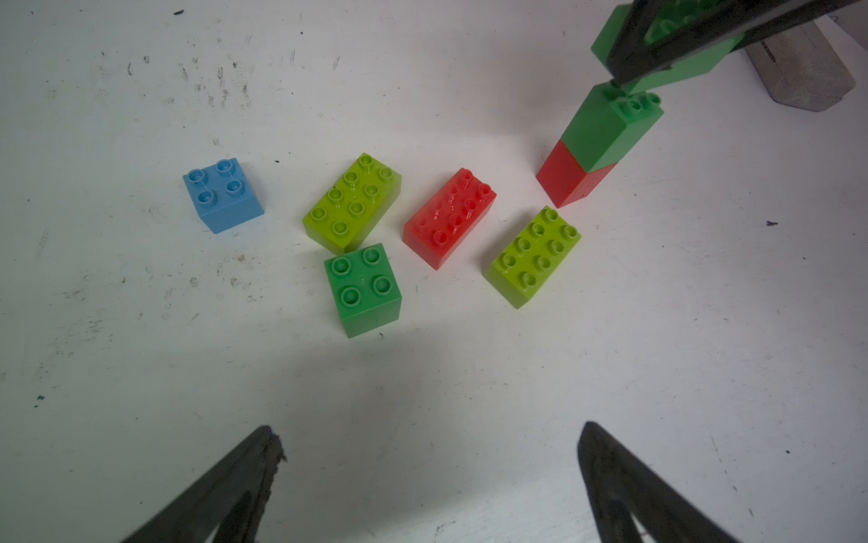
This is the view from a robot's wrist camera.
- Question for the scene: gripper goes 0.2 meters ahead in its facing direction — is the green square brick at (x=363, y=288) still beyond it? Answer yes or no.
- No.
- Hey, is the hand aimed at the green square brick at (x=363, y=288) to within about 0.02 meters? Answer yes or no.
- No.
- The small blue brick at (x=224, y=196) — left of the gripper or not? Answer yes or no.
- Yes.
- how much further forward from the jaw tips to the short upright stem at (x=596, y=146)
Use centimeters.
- Around 13.9 centimeters to go.
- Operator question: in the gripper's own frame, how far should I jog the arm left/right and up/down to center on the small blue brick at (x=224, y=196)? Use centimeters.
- The sideways and vertical offset from the gripper's axis to the small blue brick at (x=224, y=196) is 12.3 centimeters left and 4.1 centimeters up.
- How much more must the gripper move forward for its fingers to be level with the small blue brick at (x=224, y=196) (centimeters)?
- The small blue brick at (x=224, y=196) is 11.8 centimeters ahead.
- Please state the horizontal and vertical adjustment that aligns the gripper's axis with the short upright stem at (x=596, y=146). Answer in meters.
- To center the short upright stem at (x=596, y=146) on the tool axis, the gripper moves 0.104 meters right and 0.065 meters up.
